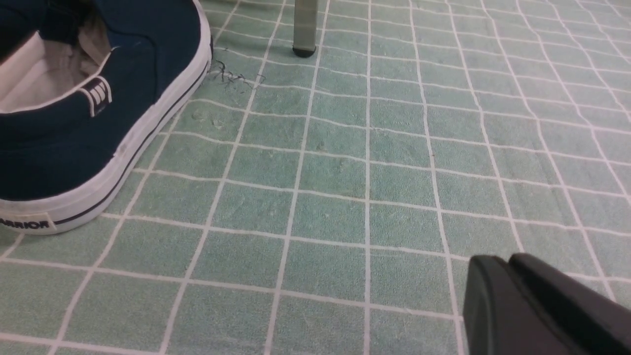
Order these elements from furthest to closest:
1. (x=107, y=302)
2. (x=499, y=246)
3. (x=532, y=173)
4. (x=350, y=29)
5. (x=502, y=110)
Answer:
(x=350, y=29), (x=502, y=110), (x=532, y=173), (x=499, y=246), (x=107, y=302)

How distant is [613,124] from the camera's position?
0.410 metres

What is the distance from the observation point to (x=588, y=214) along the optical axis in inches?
12.57

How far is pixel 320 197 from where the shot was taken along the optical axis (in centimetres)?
30.3

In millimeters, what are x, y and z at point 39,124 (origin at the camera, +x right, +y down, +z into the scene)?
(-142, -30, 224)

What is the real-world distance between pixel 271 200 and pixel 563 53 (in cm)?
40.0

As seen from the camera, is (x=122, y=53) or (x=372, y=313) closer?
(x=372, y=313)

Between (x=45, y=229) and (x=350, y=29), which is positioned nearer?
(x=45, y=229)

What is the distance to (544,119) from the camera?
402 mm

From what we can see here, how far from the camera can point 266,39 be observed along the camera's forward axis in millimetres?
453

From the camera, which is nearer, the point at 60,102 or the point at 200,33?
the point at 60,102

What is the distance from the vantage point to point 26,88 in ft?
0.928

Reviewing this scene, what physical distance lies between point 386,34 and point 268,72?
16.0cm

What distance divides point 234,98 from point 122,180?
0.407 feet

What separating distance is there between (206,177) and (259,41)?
0.658 ft

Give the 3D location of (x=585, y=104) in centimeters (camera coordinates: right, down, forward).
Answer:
(24.8, -7.7, 42.8)

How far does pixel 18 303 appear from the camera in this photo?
0.746ft

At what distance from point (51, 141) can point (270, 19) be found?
0.313 meters

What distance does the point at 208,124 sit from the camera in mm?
346

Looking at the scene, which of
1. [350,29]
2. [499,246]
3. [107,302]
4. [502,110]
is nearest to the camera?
[107,302]

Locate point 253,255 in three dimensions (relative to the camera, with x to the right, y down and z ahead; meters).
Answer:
(-0.042, 0.041, 0.263)

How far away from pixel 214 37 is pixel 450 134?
0.816ft

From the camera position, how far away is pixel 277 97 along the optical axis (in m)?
0.383
